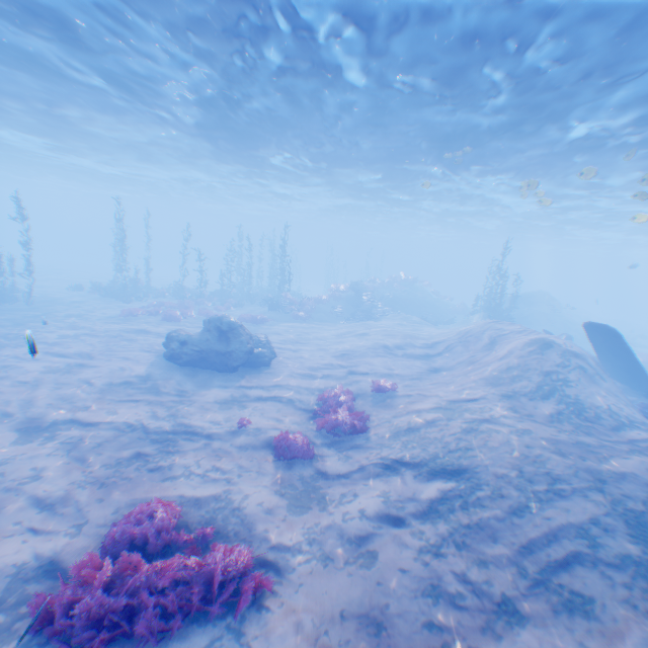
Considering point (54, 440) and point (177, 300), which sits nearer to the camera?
point (54, 440)

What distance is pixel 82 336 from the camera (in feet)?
57.5

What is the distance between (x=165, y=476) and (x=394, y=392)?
864 cm

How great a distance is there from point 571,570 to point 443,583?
194 centimetres

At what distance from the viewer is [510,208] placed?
33625 millimetres

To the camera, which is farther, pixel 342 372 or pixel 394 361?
pixel 394 361

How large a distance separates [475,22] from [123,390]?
16.5 m

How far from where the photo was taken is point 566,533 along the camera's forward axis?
556 cm

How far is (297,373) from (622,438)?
37.3 feet

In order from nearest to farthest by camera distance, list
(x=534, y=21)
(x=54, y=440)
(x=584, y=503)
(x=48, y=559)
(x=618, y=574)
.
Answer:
(x=618, y=574), (x=48, y=559), (x=584, y=503), (x=54, y=440), (x=534, y=21)

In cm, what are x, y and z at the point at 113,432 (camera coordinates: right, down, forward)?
(-602, 312, 929)

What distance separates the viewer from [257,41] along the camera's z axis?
11383 millimetres

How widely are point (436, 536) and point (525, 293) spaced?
37389 mm

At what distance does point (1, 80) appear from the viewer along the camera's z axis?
55.0 feet

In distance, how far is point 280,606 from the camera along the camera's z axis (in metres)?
5.18

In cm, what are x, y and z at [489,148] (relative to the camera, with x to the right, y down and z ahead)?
(952, -1010, 1862)

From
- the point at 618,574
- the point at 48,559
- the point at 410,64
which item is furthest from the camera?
the point at 410,64

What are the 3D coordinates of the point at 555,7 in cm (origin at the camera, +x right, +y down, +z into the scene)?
(618, -845, 866)

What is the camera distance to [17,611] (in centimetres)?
475

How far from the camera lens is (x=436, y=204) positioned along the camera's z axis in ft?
117

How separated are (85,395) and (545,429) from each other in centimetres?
1443

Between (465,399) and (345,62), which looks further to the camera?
(345,62)

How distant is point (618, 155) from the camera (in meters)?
17.7
